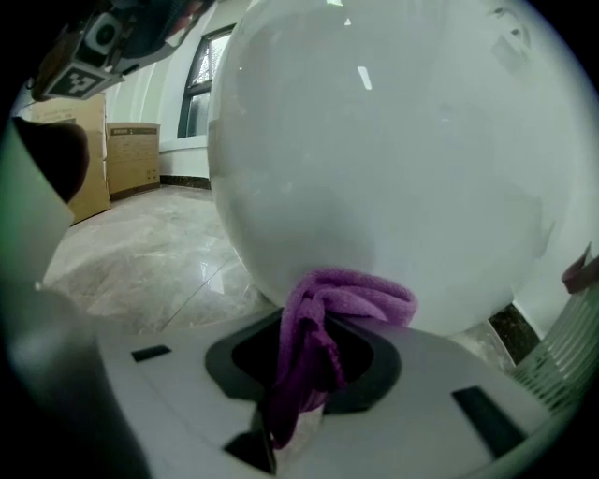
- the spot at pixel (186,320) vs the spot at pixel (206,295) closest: spot at pixel (186,320)
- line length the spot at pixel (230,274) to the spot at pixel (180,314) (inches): 5
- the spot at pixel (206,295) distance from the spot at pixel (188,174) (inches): 51
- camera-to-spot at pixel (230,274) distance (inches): 11
